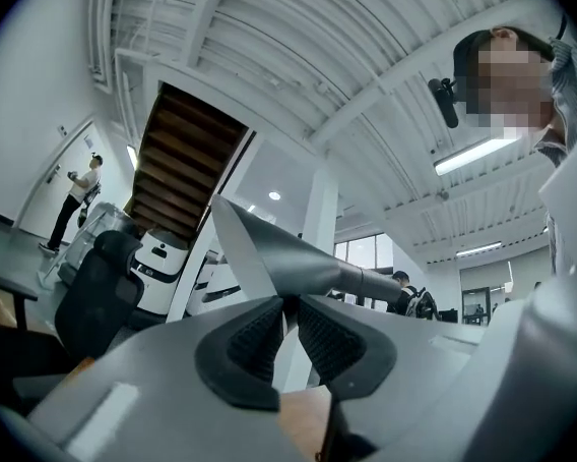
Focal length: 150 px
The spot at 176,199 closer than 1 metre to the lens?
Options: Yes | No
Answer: No
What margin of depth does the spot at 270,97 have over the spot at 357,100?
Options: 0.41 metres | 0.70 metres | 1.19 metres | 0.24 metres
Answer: 0.24 metres
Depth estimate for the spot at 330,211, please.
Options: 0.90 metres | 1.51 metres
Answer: 1.51 metres
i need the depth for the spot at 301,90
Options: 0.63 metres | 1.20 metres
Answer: 1.20 metres
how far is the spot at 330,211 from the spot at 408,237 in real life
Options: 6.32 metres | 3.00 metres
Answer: 3.00 metres
